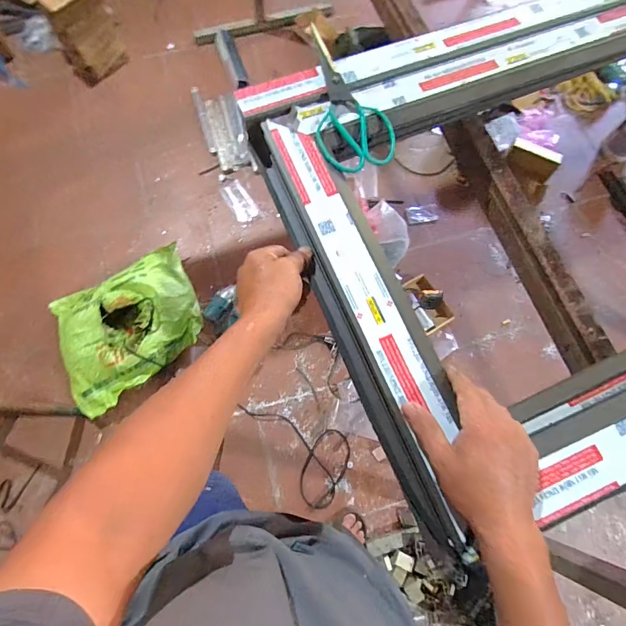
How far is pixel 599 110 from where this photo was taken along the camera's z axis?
1655mm

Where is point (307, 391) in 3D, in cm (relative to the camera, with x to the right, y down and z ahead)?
(-1.9, 25.9, 132.1)

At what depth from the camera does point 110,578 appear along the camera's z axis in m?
0.239

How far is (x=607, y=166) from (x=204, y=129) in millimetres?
1600

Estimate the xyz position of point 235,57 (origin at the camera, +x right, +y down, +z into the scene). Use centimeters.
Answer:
(-33.4, -110.6, 173.2)

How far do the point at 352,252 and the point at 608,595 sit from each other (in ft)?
2.116

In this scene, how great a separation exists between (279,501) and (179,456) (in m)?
1.004

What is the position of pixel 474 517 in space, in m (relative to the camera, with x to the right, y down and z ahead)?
(0.140, 0.177, 0.345)

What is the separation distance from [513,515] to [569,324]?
1.022 feet

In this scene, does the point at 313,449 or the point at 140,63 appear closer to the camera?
the point at 313,449

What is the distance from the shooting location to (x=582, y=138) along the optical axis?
5.297 ft

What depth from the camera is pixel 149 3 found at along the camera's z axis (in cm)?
171.3

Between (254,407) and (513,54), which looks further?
(254,407)

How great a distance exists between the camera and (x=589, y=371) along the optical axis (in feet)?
1.632

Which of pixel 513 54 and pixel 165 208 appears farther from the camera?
pixel 165 208

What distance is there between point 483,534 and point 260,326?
0.270m

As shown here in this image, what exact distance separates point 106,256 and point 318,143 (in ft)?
4.096

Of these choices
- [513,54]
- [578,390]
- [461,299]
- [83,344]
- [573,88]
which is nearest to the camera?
[578,390]

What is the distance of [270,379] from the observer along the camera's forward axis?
1.332 metres

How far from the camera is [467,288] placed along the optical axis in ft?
4.819

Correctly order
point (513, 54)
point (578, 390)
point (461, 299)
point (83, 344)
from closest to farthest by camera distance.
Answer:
point (578, 390) < point (513, 54) < point (83, 344) < point (461, 299)

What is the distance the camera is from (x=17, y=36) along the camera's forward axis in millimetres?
1730

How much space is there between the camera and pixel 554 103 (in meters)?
1.668
